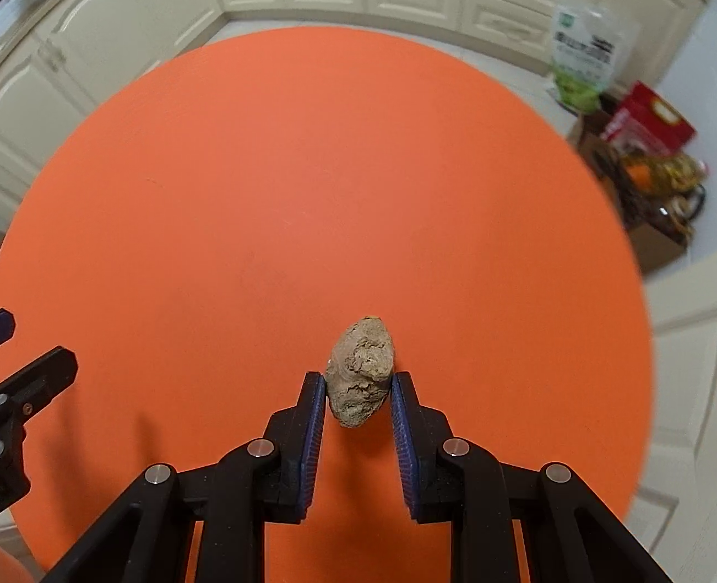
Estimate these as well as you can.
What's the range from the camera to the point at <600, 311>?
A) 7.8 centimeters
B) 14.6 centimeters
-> B) 14.6 centimeters
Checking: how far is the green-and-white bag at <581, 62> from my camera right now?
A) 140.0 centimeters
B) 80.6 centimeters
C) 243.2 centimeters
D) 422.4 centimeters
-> B) 80.6 centimeters
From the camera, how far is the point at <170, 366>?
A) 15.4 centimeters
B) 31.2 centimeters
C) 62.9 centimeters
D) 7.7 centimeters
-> A) 15.4 centimeters
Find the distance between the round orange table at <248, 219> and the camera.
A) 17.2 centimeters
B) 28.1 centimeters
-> A) 17.2 centimeters
